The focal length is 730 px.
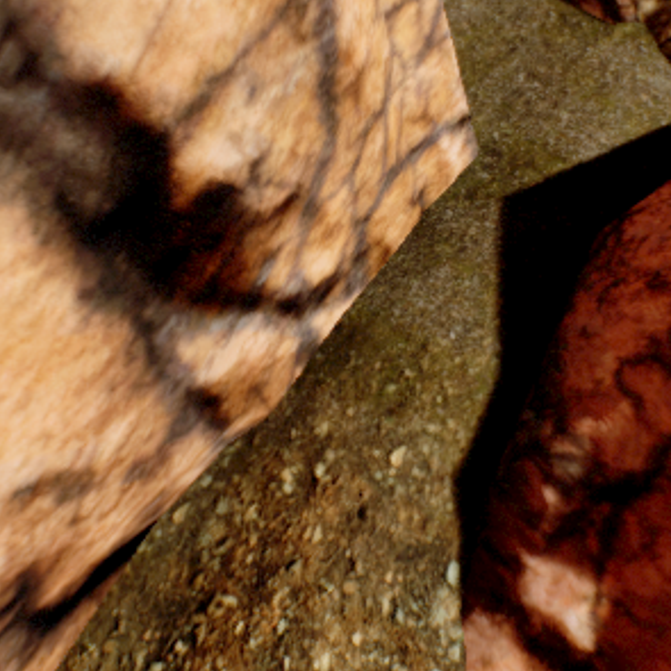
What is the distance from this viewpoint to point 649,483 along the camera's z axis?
244 inches

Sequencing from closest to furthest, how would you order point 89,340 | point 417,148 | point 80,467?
1. point 89,340
2. point 80,467
3. point 417,148

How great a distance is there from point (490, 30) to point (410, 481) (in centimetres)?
685

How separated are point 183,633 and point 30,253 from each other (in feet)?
14.4

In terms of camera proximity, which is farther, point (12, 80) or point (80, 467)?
point (80, 467)

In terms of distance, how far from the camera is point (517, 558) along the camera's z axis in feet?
22.0

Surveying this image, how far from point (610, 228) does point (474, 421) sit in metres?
2.75

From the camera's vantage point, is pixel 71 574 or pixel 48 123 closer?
pixel 48 123

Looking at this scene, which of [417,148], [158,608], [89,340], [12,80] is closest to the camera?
[12,80]

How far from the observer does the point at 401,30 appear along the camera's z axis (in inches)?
270

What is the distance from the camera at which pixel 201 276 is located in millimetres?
5939

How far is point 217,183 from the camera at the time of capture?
5.46 m

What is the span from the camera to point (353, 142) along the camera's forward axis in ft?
22.4

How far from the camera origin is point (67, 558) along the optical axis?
6.49 metres

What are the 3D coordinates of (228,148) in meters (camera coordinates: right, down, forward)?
(-0.78, -1.41, 5.35)

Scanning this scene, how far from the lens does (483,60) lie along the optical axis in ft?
33.3

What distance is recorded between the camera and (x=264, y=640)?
7042 millimetres

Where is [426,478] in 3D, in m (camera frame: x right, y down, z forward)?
(0.92, 1.33, 7.38)

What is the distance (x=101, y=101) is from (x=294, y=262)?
320 cm

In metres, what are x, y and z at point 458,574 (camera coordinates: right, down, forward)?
(1.15, 2.09, 6.98)

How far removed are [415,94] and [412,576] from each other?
190 inches

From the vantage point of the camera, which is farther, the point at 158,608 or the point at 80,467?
the point at 158,608

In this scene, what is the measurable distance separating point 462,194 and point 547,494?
4152 millimetres
